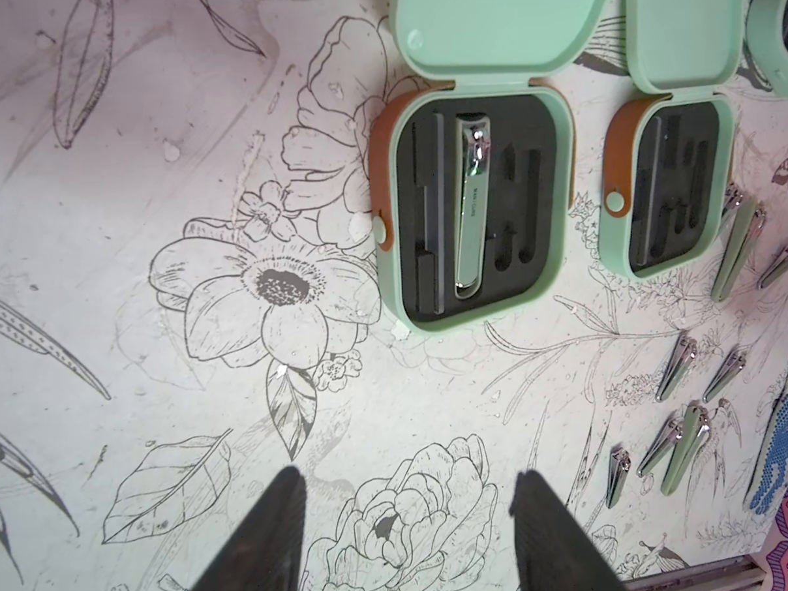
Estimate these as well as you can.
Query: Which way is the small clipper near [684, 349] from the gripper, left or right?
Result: Right
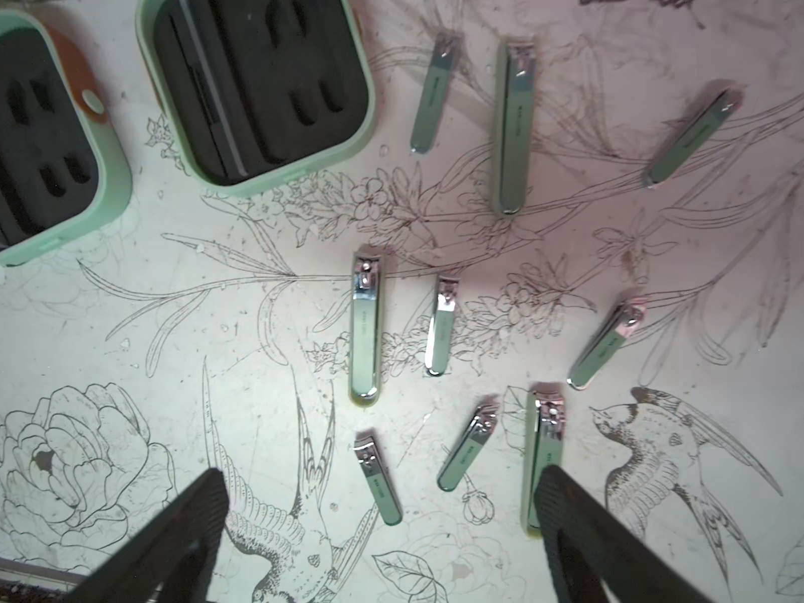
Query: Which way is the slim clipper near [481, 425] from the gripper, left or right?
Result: Right
